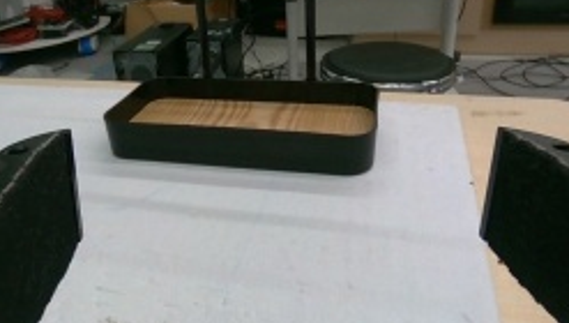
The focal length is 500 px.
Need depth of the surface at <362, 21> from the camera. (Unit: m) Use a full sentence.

From where the picture was taken, the surface at <362, 21> is about 1.913 m away.

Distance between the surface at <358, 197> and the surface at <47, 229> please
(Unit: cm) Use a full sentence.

The straight-line distance between the surface at <358, 197> and the surface at <47, 229> is 24.6 cm.

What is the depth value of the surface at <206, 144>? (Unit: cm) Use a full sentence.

Relative to the camera, the surface at <206, 144> sits at a depth of 34.4 cm.

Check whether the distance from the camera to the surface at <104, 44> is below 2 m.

Nope.

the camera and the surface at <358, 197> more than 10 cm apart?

Yep.

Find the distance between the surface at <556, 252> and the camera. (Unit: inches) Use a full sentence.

Measured from the camera, the surface at <556, 252> is 3.5 in away.

